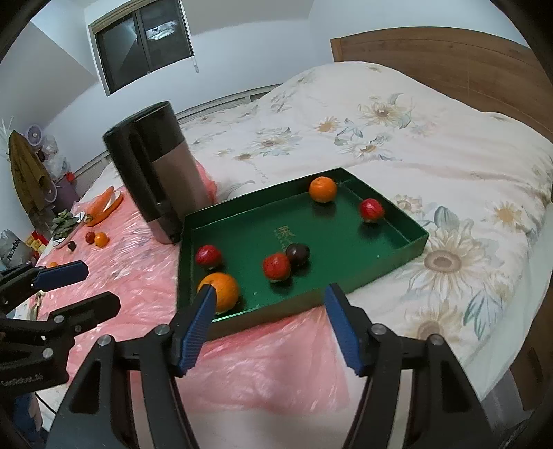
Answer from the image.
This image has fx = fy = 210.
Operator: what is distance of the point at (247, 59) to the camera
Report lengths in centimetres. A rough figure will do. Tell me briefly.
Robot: The camera is 149 cm from the point at (247, 59).
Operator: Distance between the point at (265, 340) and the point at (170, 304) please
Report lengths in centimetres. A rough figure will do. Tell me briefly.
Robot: Somewhere around 13 cm.
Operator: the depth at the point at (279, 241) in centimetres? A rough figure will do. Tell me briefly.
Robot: It's 30 cm away.
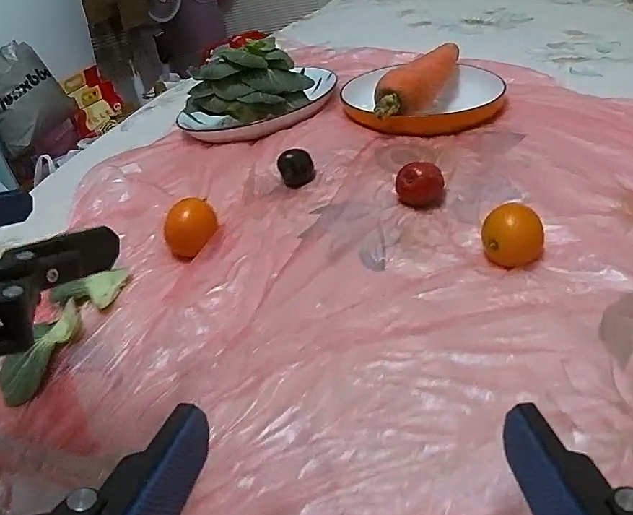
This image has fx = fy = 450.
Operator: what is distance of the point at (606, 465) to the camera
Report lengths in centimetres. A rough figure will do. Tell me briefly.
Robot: The camera is 14 cm from the point at (606, 465).
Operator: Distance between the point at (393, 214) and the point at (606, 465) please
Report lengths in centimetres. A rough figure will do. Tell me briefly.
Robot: Somewhere around 21 cm.
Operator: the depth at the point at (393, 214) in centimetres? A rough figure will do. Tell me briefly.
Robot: It's 30 cm away.
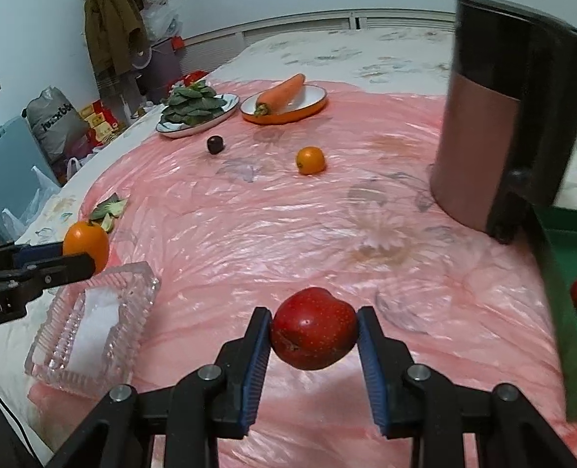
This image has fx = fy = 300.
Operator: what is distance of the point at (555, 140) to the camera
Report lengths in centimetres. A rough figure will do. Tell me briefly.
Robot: The camera is 14 cm from the point at (555, 140).
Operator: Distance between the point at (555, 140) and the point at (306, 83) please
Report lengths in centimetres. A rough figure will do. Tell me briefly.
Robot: Somewhere around 58 cm.
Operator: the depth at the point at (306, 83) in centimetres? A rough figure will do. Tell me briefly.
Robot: It's 63 cm away.
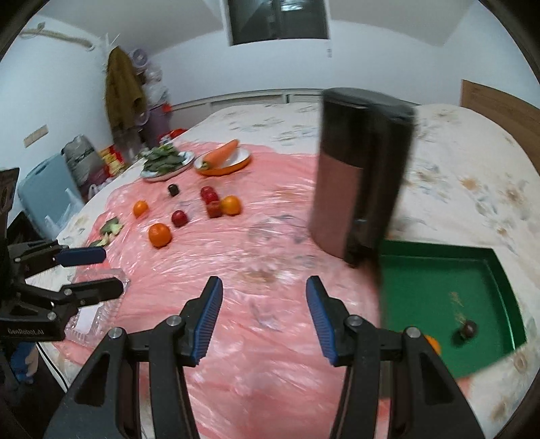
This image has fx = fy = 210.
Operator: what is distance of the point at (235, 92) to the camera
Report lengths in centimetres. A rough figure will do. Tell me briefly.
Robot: The camera is 174 cm from the point at (235, 92).
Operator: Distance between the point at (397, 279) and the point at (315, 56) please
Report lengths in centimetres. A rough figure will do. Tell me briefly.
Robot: Somewhere around 195 cm.
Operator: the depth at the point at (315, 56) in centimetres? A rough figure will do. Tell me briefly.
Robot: It's 134 cm away.
